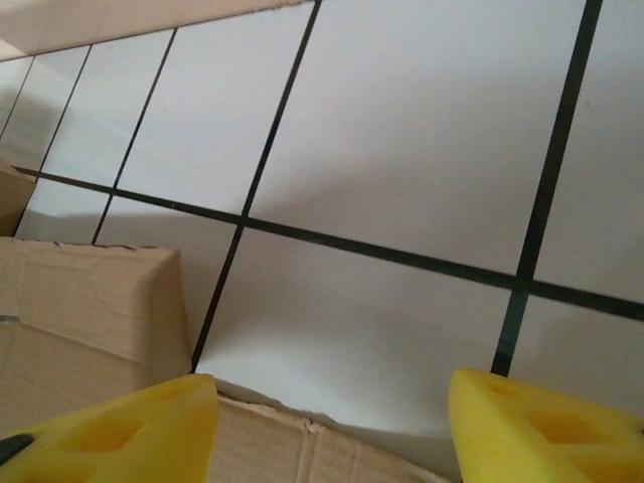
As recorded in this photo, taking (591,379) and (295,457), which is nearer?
(591,379)

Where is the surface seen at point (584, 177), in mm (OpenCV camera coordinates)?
(64, -17, 97)

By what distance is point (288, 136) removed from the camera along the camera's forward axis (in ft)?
0.500

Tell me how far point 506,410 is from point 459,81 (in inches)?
3.74

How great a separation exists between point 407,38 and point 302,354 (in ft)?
0.365

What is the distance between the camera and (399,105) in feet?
0.426

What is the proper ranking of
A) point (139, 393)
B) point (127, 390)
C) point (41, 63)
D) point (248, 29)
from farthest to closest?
point (41, 63) → point (248, 29) → point (127, 390) → point (139, 393)

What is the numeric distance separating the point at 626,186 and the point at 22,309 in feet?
0.891

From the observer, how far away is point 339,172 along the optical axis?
13.5 centimetres

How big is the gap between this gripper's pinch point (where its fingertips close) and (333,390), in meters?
0.025

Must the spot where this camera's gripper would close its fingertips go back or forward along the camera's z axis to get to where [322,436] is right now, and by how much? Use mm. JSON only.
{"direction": "forward", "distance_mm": 21}

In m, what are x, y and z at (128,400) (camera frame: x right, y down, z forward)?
(-0.037, 0.030, 0.076)

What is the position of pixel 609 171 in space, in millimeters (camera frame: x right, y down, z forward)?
(69, -18, 94)

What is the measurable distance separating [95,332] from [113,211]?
0.064m

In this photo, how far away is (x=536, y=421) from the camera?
0.070 meters

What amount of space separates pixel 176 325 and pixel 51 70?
0.885ft

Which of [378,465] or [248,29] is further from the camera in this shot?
[248,29]

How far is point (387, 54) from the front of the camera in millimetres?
138

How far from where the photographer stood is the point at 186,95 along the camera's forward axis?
0.196m

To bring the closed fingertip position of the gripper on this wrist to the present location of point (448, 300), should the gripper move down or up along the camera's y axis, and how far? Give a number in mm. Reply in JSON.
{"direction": "up", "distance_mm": 20}

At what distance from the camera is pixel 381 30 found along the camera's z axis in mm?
142

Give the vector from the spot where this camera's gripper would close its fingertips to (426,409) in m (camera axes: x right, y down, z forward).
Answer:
(0.025, 0.008, 0.009)

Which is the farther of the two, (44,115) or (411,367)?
(44,115)

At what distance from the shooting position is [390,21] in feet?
0.461

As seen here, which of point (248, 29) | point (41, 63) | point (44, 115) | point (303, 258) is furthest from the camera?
point (41, 63)

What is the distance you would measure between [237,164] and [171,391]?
0.104 meters

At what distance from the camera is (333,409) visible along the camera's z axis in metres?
0.115
